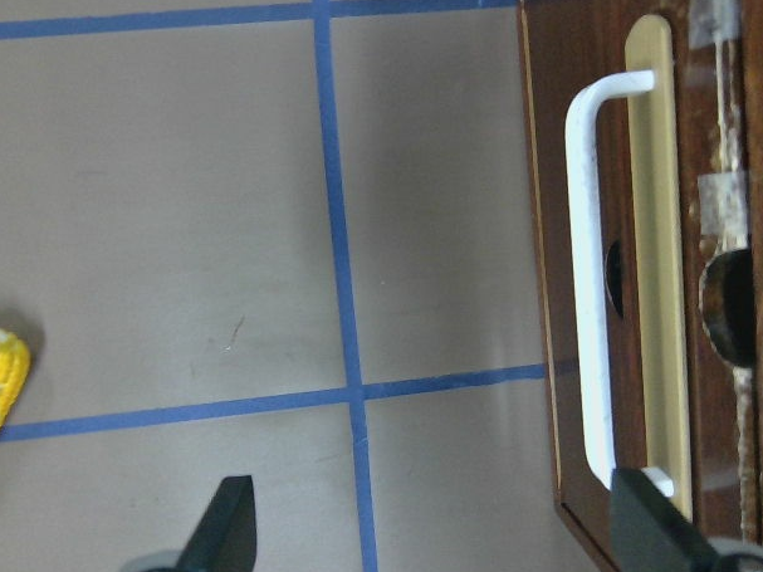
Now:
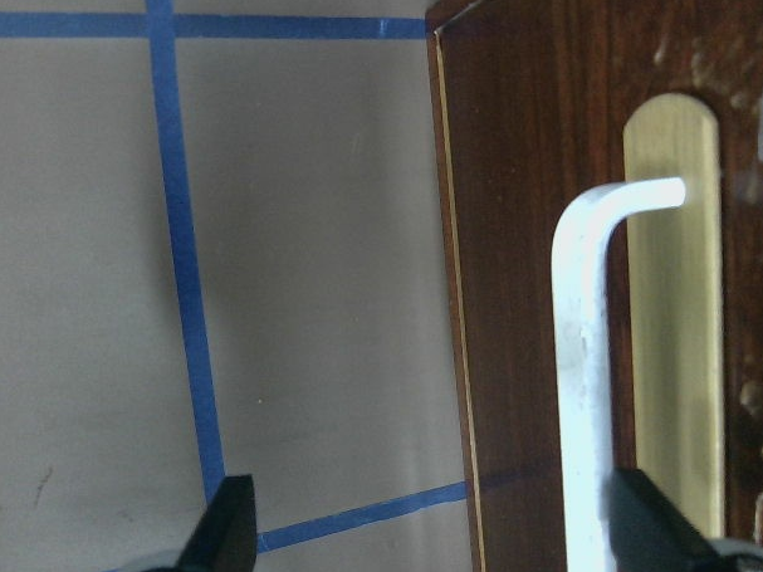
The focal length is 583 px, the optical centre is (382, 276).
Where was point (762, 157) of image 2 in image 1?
[691, 47]
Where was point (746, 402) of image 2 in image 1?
[691, 216]
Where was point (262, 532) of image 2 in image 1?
[382, 382]
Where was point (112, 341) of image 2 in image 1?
[284, 231]
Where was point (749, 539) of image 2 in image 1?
[695, 311]
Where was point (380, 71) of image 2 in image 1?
[478, 33]
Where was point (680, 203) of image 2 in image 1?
[651, 87]
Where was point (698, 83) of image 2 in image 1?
[662, 6]
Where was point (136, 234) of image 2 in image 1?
[301, 157]
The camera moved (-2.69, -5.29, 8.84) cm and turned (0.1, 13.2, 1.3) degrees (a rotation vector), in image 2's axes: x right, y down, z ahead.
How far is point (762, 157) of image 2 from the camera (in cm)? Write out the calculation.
Match in image 1: (691, 47)
Lens distortion: small
Corrected for the turn = (691, 47) rotated by (-0.1, -13.2, -1.3) degrees = (530, 63)
Parallax in x = 530 - 762 = -232 px
Pixels from centre = 530 - 382 = 148 px
Depth = (focal length × move right - pixels from centre × move ahead) / parallax = (583 × (-2.69) - 148 × 8.84) / (-232) = (-1568.27 - 1308.32) / (-232) = -2876.59 / (-232) = 12.4 cm
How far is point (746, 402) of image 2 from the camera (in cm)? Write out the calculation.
Match in image 1: (691, 216)
Lens distortion: small
Corrected for the turn = (691, 216) rotated by (-0.1, -13.2, -1.3) degrees = (534, 217)
Parallax in x = 534 - 746 = -212 px
Pixels from centre = 534 - 382 = 152 px
Depth = (focal length × move right - pixels from centre × move ahead) / parallax = (583 × (-2.69) - 152 × 8.84) / (-212) = (-1568.27 - 1343.68) / (-212) = -2911.95 / (-212) = 13.7 cm
